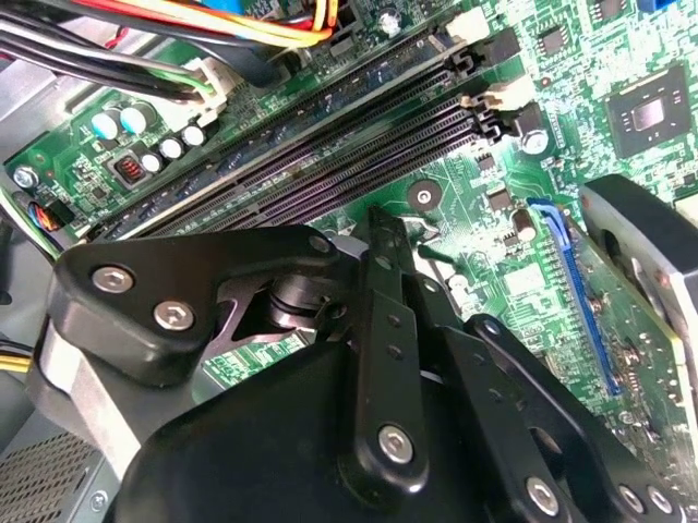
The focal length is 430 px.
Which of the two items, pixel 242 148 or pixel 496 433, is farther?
pixel 242 148

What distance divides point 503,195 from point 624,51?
0.173 ft

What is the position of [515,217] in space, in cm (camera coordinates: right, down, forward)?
(5.9, -1.5, 15.2)

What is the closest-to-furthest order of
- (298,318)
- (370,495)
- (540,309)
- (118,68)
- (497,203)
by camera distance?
(370,495) < (118,68) < (298,318) < (497,203) < (540,309)

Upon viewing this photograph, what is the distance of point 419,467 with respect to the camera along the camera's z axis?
0.062 m

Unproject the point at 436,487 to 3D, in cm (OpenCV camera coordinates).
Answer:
(1.4, 3.6, 6.6)

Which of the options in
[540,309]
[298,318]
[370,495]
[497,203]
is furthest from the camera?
[540,309]

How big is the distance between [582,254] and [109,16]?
136mm

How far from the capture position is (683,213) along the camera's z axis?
14.8cm

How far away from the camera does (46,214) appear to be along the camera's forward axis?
148 mm

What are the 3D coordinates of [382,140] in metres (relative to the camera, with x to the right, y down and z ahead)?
(0.011, -0.038, 0.136)

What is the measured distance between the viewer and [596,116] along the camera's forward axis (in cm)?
13.4

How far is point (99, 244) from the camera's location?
0.078m

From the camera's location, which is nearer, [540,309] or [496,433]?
[496,433]

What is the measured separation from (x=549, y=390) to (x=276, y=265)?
0.070m

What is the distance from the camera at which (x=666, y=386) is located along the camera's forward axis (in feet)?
0.348

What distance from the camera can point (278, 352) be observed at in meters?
0.199

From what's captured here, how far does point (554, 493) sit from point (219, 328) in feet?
0.234

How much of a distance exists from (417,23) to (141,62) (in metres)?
0.074

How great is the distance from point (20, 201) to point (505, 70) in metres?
0.166

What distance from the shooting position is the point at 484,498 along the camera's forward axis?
6.8 cm

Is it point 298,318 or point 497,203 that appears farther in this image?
point 497,203

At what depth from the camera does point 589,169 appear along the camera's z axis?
0.471 ft
